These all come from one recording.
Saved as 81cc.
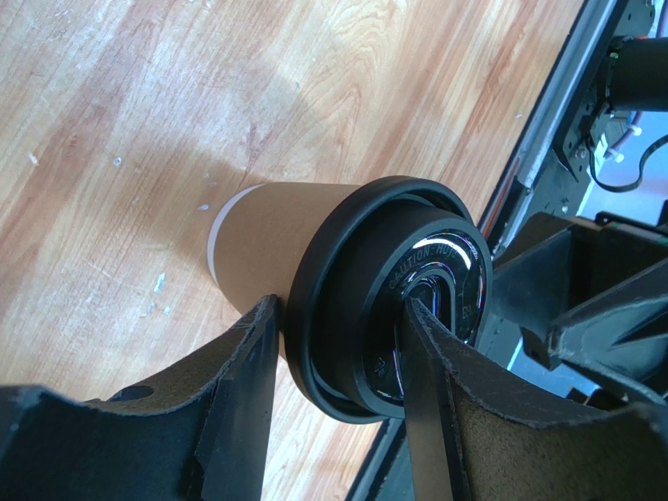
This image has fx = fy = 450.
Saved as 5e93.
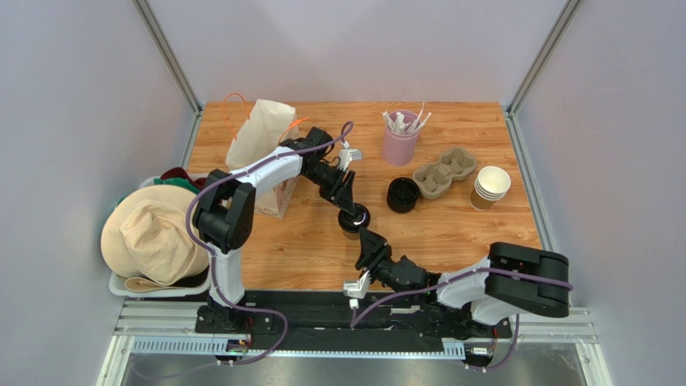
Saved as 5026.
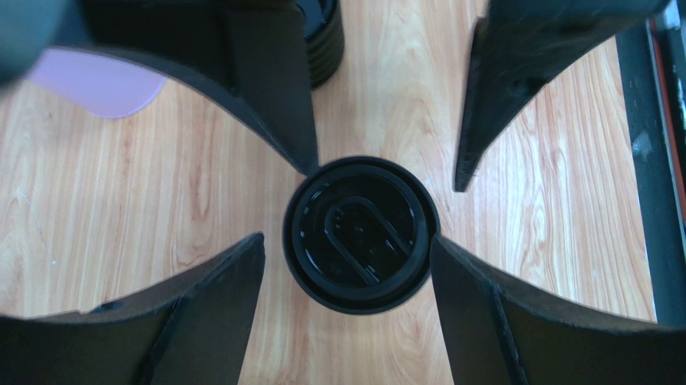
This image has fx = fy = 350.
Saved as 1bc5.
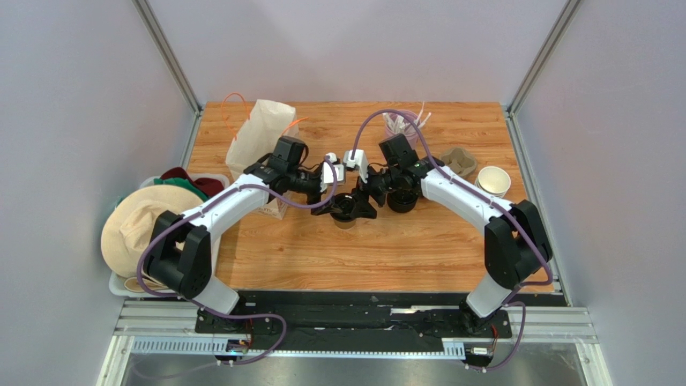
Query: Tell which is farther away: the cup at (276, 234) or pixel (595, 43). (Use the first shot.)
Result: Pixel (595, 43).
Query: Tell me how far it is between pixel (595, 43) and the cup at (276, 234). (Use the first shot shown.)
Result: 38.5 cm.
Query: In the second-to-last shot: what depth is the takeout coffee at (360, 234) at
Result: 18.2 cm.
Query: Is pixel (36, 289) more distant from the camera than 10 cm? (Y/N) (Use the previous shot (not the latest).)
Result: Y.
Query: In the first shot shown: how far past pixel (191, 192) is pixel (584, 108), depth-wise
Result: 20.9 cm.
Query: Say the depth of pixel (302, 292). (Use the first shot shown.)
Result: 13.1 cm.
